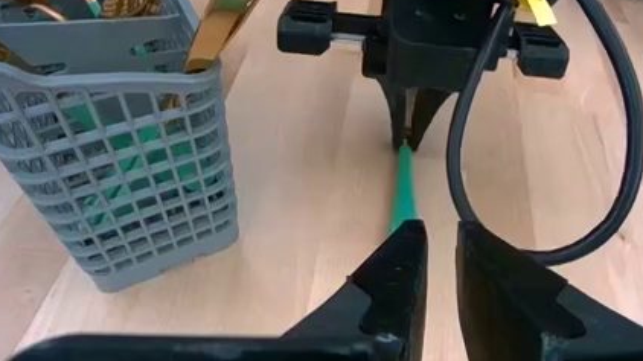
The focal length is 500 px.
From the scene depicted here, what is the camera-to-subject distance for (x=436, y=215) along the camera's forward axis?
326mm

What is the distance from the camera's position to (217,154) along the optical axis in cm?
24.6

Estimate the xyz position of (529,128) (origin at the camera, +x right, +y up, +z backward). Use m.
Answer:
(0.168, 0.042, -0.380)

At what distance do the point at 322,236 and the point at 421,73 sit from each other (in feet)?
0.406

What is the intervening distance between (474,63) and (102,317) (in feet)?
0.773

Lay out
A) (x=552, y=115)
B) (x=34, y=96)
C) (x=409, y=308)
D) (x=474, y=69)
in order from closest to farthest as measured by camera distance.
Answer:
(x=409, y=308) < (x=34, y=96) < (x=474, y=69) < (x=552, y=115)

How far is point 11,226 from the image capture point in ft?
1.028

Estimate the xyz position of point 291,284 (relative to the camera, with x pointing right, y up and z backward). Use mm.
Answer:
(-16, -60, -294)

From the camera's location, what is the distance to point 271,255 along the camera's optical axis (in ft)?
1.002

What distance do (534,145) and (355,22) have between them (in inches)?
6.79

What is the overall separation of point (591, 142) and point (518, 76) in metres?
0.088

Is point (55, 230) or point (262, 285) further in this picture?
point (262, 285)

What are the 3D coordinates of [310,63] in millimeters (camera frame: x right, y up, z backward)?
(-9, 99, -418)

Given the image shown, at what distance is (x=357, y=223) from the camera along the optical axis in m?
0.320

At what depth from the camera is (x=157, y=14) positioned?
0.248 m

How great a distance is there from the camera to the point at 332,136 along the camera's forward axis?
366mm

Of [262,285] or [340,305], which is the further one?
[262,285]

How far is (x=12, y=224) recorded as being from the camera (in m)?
0.314

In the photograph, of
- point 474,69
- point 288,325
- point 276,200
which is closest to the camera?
point 474,69

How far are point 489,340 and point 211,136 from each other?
182 mm

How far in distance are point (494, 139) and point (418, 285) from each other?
32.3cm

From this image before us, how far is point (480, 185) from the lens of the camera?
34.3cm

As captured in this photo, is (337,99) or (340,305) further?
(337,99)
